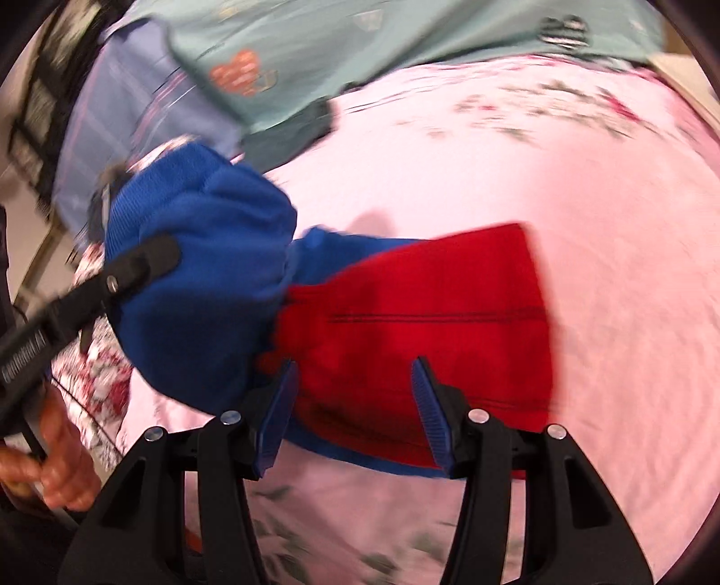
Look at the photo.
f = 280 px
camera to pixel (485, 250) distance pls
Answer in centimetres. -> 16.2 centimetres
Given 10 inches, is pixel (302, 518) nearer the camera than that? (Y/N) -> Y
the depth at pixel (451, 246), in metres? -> 0.172 metres
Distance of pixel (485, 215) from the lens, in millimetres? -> 227 millimetres
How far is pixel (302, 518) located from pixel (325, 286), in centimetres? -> 17.9 centimetres
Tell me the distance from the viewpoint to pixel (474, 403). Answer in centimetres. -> 14.0 centimetres
